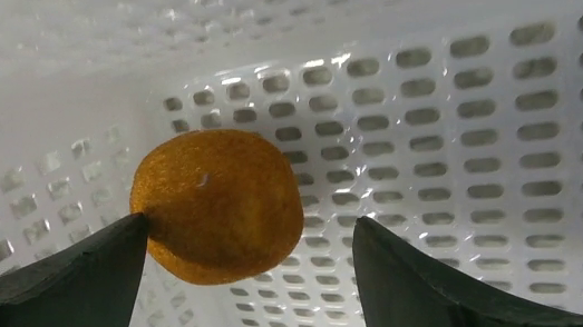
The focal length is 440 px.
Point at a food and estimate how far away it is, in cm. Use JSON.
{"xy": [215, 192], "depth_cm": 14.2}
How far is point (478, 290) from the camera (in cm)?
8.4
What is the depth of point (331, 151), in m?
0.160
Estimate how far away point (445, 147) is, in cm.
14.2
